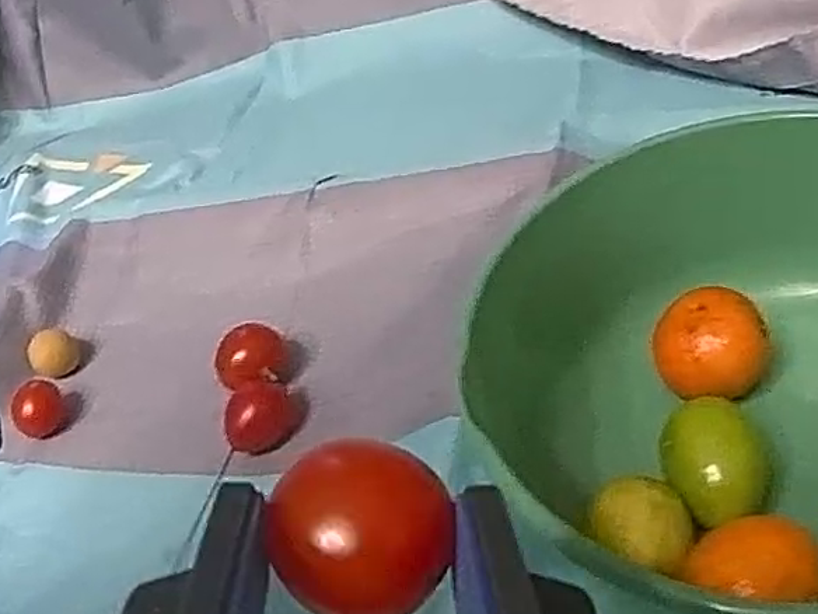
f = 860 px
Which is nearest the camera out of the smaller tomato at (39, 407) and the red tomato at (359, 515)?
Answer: the red tomato
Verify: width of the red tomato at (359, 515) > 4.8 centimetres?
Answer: no
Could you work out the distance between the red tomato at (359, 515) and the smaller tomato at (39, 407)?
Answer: roughly 31.3 centimetres
